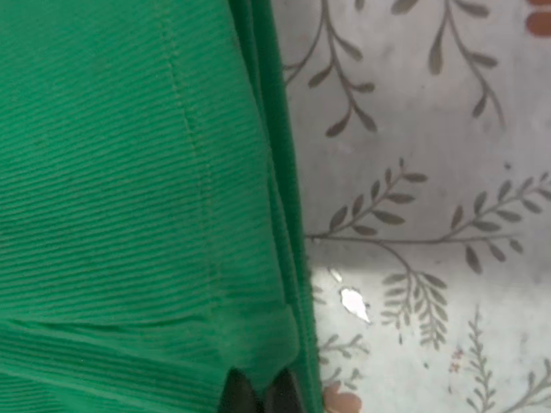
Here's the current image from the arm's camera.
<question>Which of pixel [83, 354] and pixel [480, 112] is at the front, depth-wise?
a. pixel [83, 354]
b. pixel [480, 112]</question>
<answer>b.</answer>
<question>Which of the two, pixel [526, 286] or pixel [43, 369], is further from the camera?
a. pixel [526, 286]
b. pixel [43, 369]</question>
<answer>b.</answer>
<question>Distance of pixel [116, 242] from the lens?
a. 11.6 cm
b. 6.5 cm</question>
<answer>a.</answer>
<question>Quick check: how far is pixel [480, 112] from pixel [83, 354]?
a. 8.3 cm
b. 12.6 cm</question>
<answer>b.</answer>
